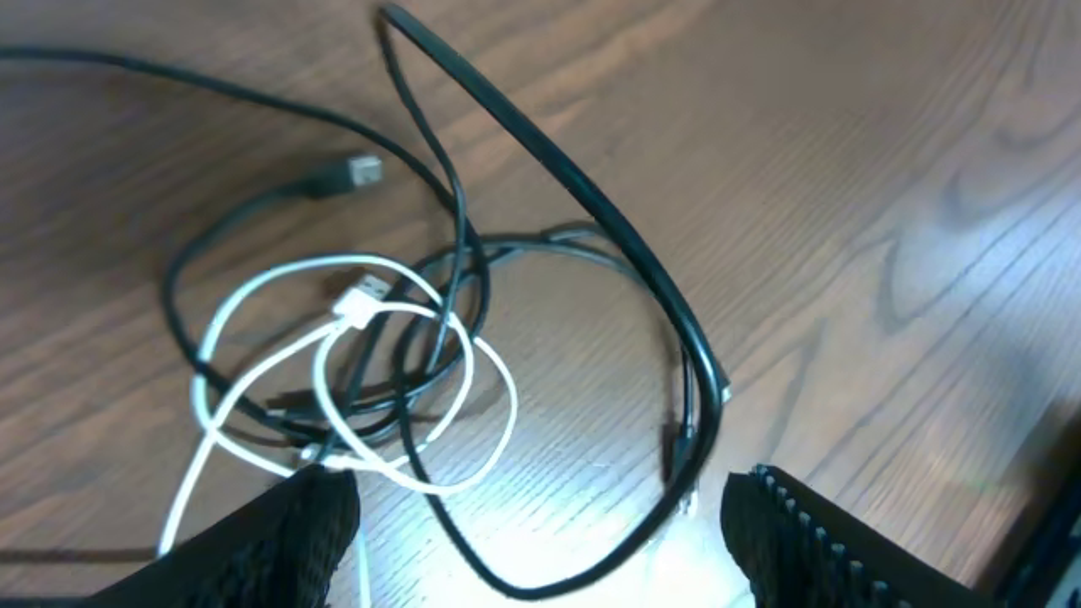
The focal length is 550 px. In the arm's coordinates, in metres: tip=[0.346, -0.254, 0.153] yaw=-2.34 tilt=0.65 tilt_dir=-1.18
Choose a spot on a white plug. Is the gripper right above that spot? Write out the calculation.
White plug: at (358, 308)
Spot straight below the gripper: (434, 423)
Error right in the picture ≈ -0.035 m
Error up in the picture ≈ 0.049 m
Picture right, in the arm's axes = (cos(yaw), sin(yaw)) = (cos(-2.34), sin(-2.34)) = (-0.696, -0.718)
Picture up, in the arm's axes = (-sin(yaw), cos(yaw)) = (0.718, -0.696)
Move = error right × picture right + error up × picture up = -0.035 × (-0.696, -0.718) + 0.049 × (0.718, -0.696) = (0.060, -0.009) m
Goal = tip + move = (0.346, -0.254) + (0.060, -0.009) = (0.406, -0.263) m
Distance to move = √(0.060² + (-0.009)²) = 0.061 m
Lined up (within 0.02 m)? 0.061 ≥ 0.02, so no
